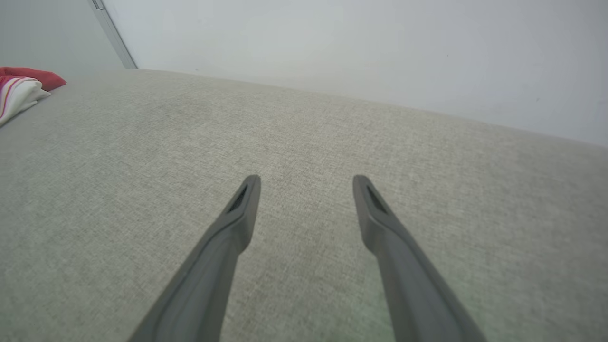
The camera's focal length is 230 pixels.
Depth to the pale wall located at (332, 47), please.
39.5 cm
What's the z-distance of pixel (91, 20) from the camera?
57.9 cm
How far apart are the pale wall located at (332, 47) and pixel (457, 185) in real space, point to point?
33.4 cm
Estimate how far from the lens pixel (285, 33) is.
42.0 cm
